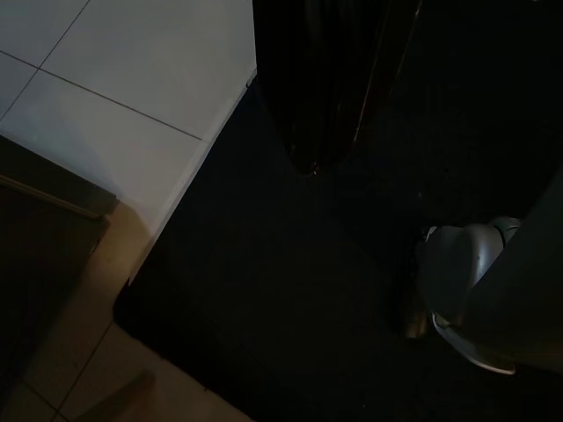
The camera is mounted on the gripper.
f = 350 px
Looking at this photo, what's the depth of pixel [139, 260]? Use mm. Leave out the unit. 624
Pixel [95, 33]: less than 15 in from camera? no
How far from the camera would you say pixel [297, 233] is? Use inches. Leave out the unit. 23.4
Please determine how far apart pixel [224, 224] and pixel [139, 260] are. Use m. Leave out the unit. 0.168
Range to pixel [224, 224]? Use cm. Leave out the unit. 61.7
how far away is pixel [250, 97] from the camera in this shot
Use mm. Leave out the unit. 679
